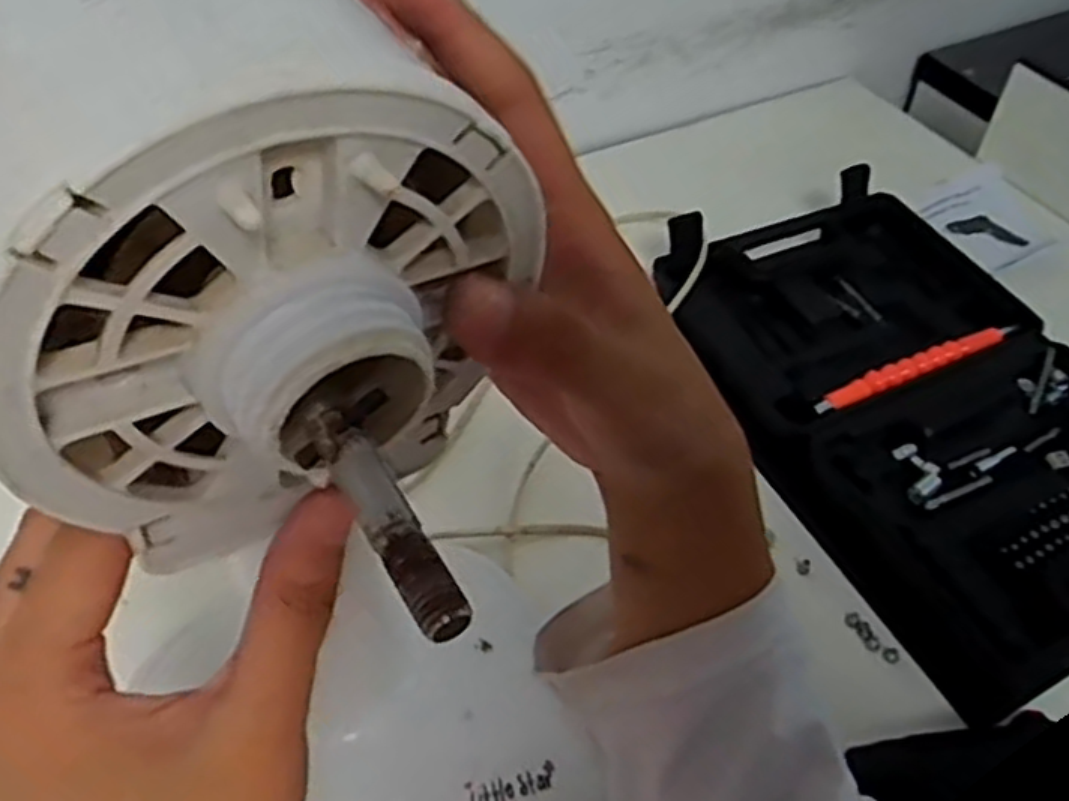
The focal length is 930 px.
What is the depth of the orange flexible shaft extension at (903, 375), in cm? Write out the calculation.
Edge pixels: (814, 407), (1015, 326)
Real size: about 13.6 cm
Size in the image = sqrt((1015 - 814)^2 + (407 - 326)^2) = 217 px
Depth = focal length * real size / size in the image = 930 * 13.6 / 217 = 58.3 cm
